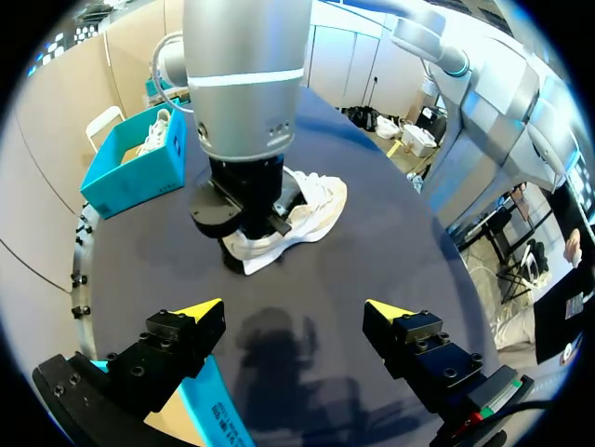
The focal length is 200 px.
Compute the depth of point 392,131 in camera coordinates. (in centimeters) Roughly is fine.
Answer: 202 cm
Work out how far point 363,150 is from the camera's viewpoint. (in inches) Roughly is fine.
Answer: 23 in
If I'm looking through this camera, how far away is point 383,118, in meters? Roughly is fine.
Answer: 2.04 m
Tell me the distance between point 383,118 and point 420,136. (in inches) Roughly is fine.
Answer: 21 in
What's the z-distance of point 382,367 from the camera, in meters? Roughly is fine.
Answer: 0.27 m
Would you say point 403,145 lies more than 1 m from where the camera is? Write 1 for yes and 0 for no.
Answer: 1
